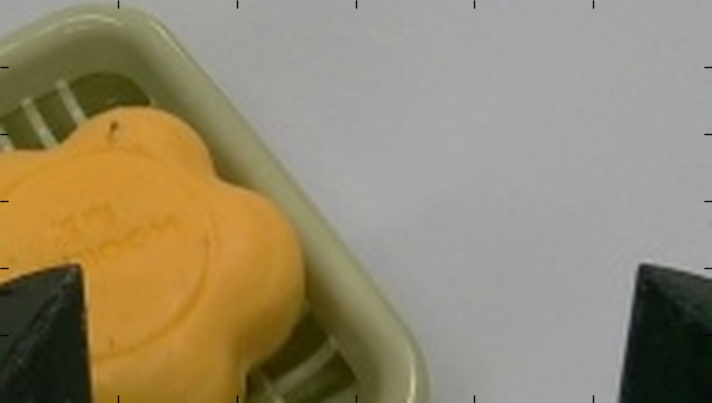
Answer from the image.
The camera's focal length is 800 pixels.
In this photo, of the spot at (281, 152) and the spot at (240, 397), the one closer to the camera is the spot at (240, 397).
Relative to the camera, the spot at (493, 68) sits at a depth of 21.7 centimeters.
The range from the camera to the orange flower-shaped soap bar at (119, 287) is 11.9 centimeters.
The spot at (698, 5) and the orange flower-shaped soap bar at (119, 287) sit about 18.6 centimeters from each other.
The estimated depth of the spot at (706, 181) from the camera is 20.3 centimeters.
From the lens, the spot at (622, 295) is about 18.5 centimeters away.
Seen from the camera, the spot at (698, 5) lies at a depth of 23.4 centimeters.
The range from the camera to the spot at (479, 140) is 20.4 centimeters.
